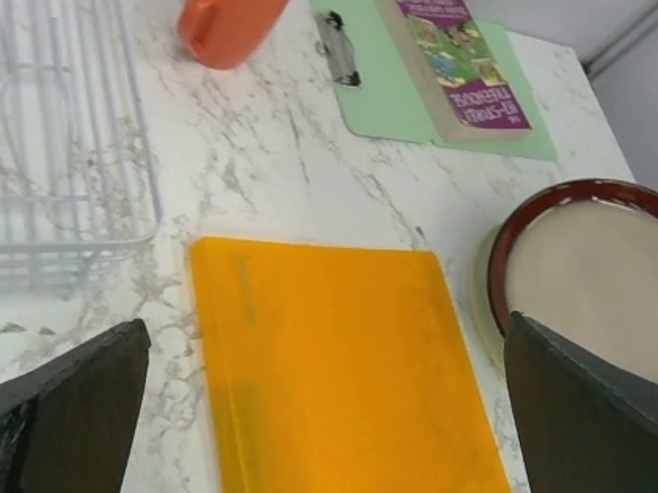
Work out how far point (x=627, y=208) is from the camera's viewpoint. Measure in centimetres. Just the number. 56.0
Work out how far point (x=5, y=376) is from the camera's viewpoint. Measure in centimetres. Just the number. 36.5
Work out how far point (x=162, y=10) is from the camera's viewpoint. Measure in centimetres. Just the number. 56.0
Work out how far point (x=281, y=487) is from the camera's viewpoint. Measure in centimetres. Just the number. 39.7
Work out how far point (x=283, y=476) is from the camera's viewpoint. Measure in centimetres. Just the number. 40.1
